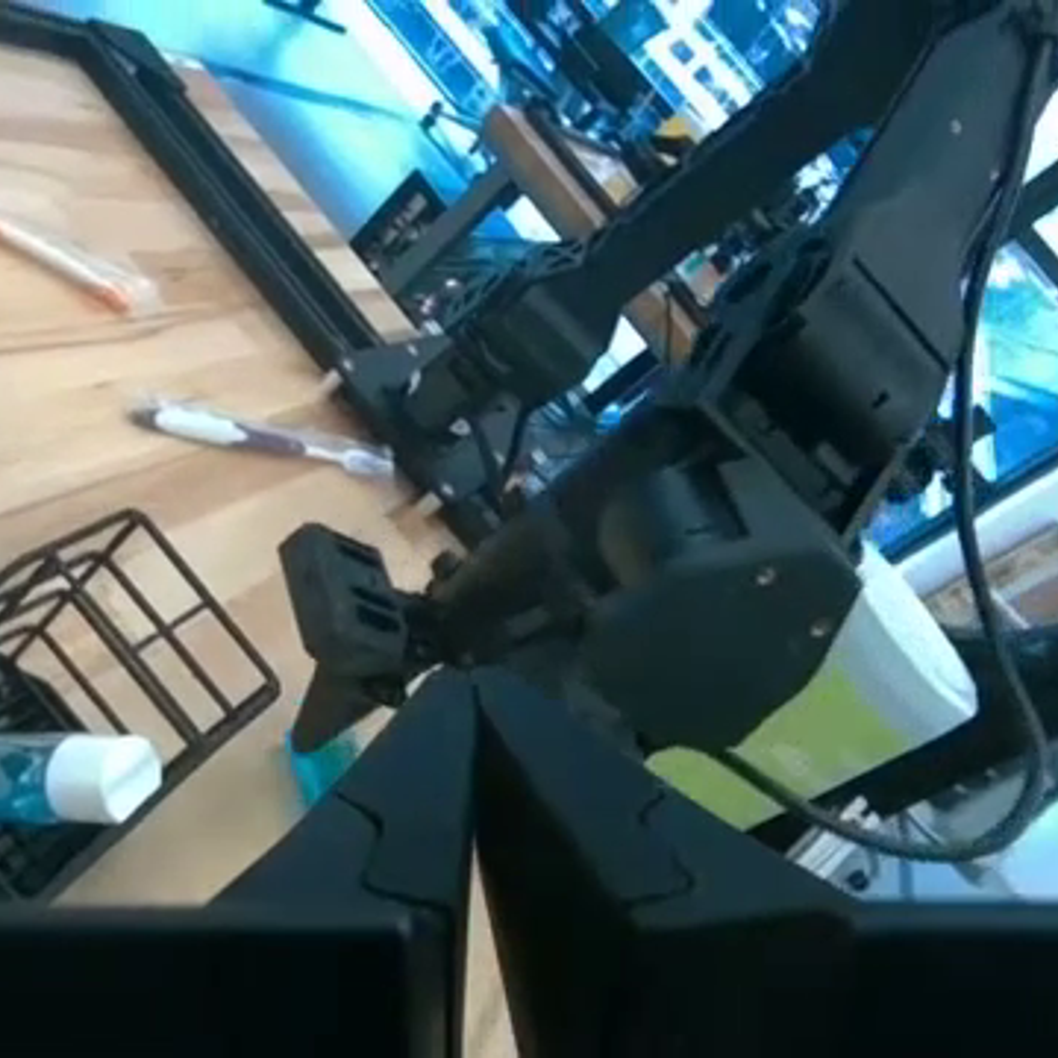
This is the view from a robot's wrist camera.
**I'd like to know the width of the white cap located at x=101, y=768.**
1.2 in

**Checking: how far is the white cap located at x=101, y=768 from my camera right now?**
9.6 in

